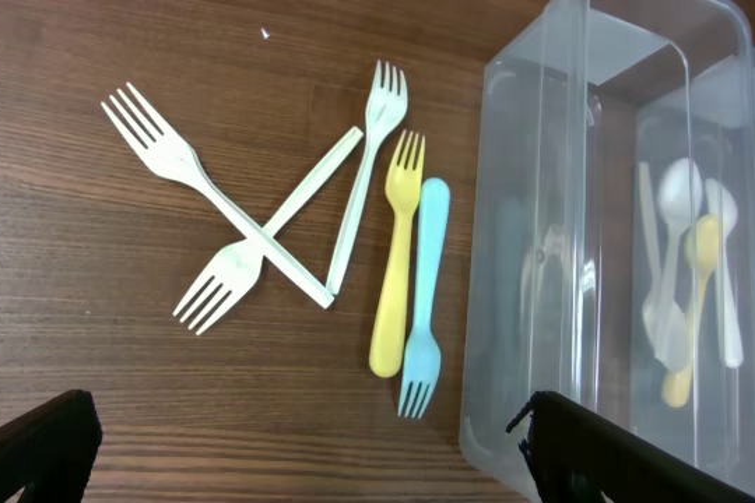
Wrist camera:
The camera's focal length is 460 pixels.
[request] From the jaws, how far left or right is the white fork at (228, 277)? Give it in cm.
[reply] left by 4.7
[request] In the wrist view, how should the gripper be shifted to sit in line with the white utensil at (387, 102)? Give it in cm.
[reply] right by 4.8, up by 2.9
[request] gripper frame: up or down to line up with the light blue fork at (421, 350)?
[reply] down
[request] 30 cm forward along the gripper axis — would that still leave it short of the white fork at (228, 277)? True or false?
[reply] False
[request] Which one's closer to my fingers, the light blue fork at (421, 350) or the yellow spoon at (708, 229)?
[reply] light blue fork
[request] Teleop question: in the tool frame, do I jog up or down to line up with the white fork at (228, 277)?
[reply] down
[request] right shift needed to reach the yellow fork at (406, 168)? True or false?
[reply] True
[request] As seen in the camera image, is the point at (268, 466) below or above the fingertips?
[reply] Below
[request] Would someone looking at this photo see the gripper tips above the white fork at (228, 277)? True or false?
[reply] False
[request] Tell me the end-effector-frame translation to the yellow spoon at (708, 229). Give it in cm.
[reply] right by 30.2, down by 6.4, forward by 24.7
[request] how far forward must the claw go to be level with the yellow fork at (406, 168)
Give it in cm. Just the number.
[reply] 22.9
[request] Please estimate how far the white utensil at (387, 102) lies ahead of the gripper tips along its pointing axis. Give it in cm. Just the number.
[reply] 24.1
